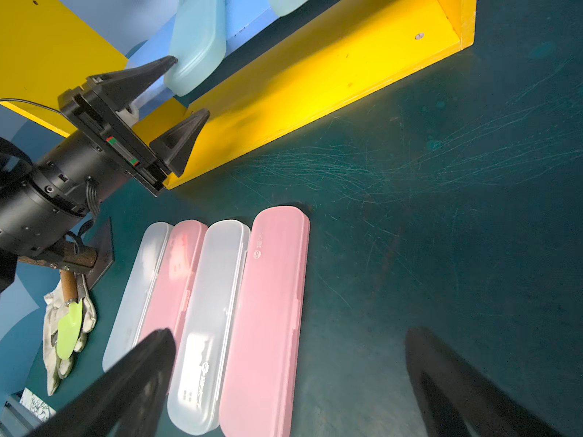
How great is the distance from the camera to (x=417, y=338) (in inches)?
3.55

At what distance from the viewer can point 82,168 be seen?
210 millimetres

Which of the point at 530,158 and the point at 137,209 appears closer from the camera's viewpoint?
the point at 530,158

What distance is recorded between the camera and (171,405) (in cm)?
29.3

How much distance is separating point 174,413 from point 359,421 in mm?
211

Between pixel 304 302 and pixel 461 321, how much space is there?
13.8 cm

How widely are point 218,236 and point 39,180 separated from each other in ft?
0.633

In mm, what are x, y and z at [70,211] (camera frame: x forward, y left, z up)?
(223, 208, 6)

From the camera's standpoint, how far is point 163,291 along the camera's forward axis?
36.7 cm

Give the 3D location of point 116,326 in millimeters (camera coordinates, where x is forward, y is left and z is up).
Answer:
(391, 280, -159)

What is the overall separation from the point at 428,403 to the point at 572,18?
1.151 feet

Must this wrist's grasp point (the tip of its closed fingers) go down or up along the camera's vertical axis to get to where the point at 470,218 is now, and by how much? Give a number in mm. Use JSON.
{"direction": "up", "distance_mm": 46}

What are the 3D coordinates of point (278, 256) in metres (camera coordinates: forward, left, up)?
(0.283, 0.015, -0.040)

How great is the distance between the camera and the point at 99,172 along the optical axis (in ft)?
0.712

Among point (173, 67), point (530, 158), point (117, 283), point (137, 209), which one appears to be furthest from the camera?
point (137, 209)

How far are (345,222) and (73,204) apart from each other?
0.270 meters

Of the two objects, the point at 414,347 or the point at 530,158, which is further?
the point at 530,158

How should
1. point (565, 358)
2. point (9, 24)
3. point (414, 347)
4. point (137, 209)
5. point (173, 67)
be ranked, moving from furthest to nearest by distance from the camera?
point (137, 209)
point (9, 24)
point (173, 67)
point (565, 358)
point (414, 347)

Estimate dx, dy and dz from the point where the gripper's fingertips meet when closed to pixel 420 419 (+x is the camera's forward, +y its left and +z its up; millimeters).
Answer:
(95, -97, -93)

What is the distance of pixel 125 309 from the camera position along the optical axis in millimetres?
394

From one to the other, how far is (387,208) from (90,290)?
0.600 metres

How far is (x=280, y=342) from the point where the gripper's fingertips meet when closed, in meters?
0.165

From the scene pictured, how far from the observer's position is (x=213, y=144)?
44.7 centimetres

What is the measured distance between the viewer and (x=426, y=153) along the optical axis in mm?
255

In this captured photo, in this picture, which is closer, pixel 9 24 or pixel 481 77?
pixel 481 77

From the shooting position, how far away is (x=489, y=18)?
268mm

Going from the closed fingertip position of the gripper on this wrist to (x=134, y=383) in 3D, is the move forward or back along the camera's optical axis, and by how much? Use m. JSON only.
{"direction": "back", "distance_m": 0.019}
